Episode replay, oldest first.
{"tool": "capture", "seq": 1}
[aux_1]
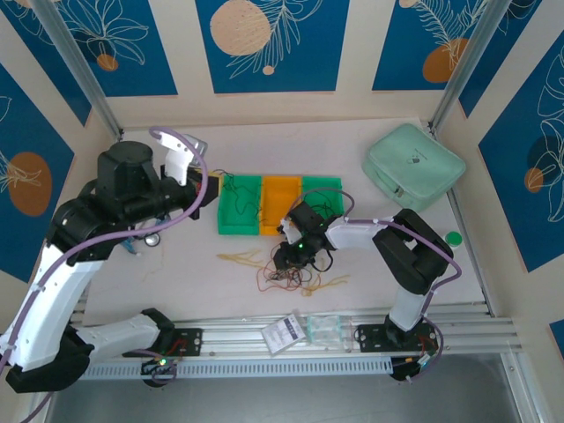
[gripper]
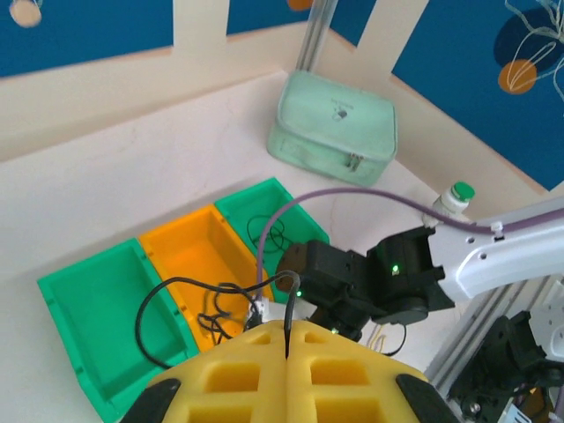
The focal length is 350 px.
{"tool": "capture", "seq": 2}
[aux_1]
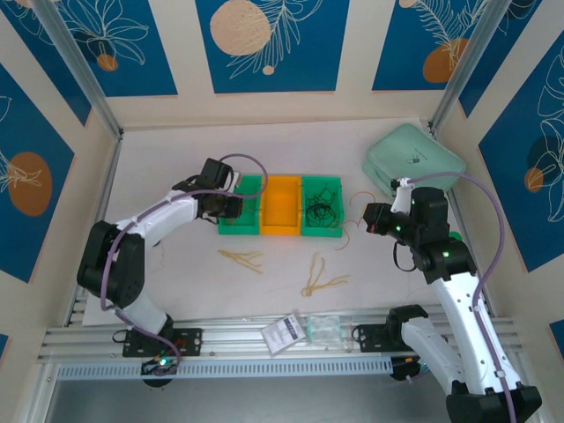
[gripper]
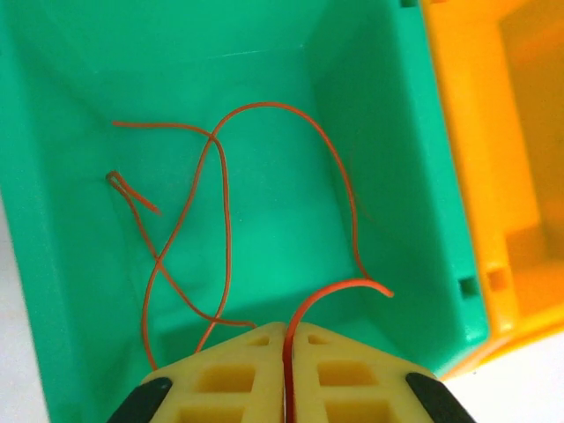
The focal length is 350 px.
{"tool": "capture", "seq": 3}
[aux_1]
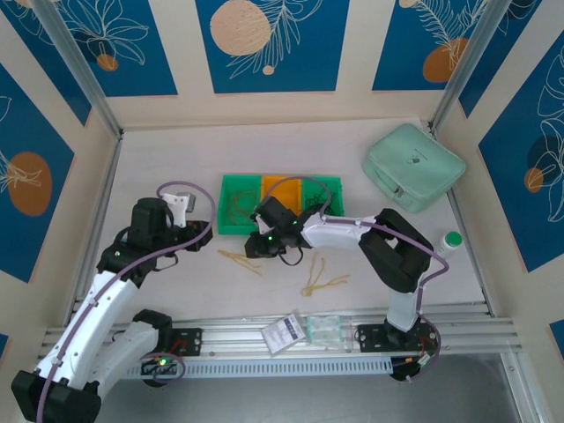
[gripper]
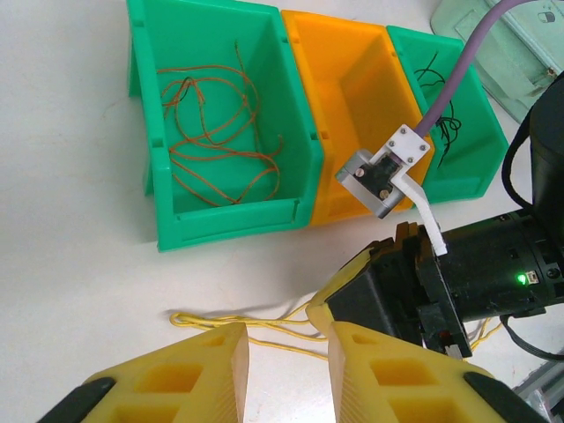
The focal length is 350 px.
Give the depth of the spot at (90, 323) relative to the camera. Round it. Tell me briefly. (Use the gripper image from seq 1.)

It's roughly 46 cm from the lens.

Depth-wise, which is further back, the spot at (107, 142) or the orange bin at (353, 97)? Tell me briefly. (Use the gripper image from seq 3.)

the orange bin at (353, 97)

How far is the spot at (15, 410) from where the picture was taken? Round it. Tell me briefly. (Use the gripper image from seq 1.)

Estimated at 39 cm.

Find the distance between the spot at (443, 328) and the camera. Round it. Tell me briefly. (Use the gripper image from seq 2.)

It's 11 cm away.

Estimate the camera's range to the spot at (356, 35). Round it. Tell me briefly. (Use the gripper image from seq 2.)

I'd estimate 12 cm.

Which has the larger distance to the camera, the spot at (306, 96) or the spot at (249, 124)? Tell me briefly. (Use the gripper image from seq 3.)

The spot at (249, 124), by depth.

